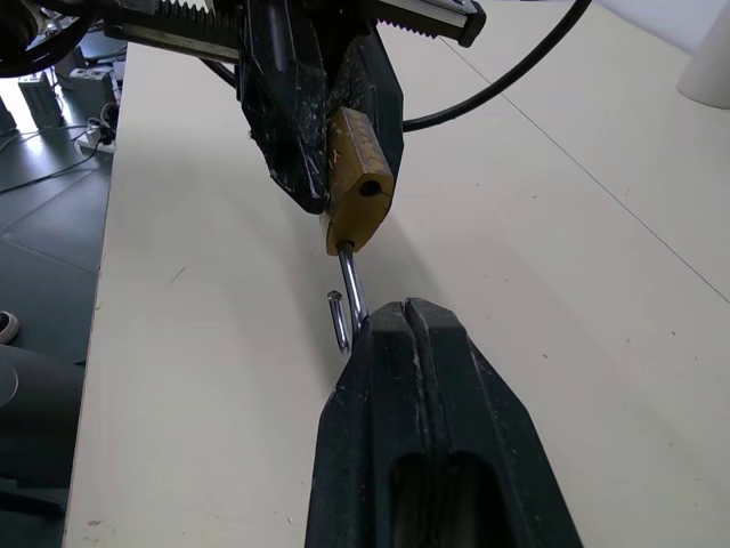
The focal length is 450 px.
1. Find which of the silvery shackle at pixel (351, 281) and the surface at (522, 442) lies farther from the camera.
the silvery shackle at pixel (351, 281)
2. What's the distance to the surface at (238, 241) from the camera position in millimetres?
around 274 mm
3. So how far is the silvery shackle at pixel (351, 281) from the surface at (552, 259) in millimetres?
around 223 mm
4. Please report the distance between the lens and the surface at (84, 515). Use millimetres.
around 168 mm
5. Which is the far one, the surface at (402, 397) or the surface at (723, 267)?
the surface at (723, 267)
